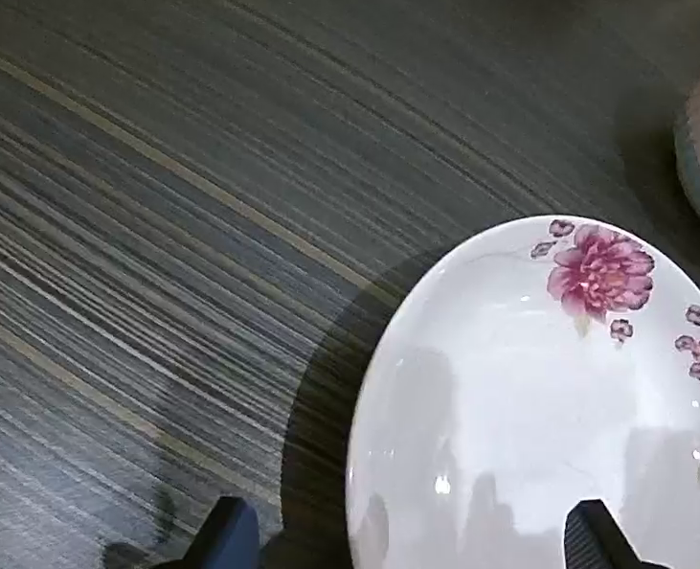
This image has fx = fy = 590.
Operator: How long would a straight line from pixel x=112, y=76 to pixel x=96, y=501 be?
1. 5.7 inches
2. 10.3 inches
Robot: 1
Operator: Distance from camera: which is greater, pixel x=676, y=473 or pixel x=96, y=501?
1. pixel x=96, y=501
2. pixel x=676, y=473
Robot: 2
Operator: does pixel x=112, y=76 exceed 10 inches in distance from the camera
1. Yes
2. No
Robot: 2
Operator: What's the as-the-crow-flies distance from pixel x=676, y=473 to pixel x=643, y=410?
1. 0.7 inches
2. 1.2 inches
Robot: 2
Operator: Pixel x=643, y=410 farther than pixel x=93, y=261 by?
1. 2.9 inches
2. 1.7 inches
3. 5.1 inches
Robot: 2
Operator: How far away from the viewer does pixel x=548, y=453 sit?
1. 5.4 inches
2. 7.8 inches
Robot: 2
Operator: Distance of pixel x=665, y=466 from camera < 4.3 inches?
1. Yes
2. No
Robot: 2
